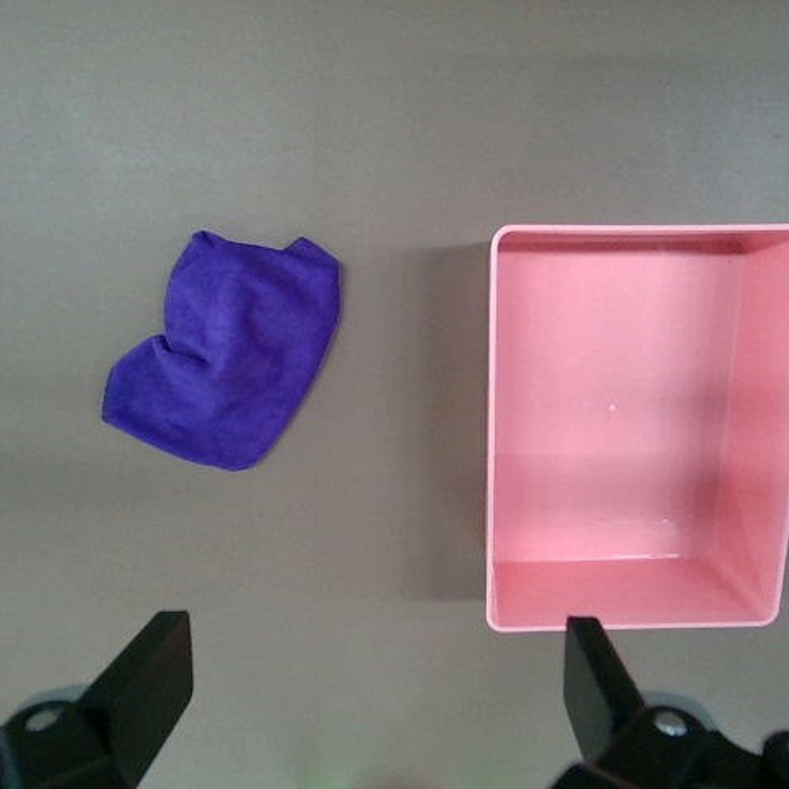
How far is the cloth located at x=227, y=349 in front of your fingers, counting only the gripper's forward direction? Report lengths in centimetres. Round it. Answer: around 38cm
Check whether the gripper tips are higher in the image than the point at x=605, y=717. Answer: yes
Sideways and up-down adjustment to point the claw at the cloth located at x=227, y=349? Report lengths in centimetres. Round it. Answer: left 15cm / up 6cm
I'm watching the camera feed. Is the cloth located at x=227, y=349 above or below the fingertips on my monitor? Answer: above
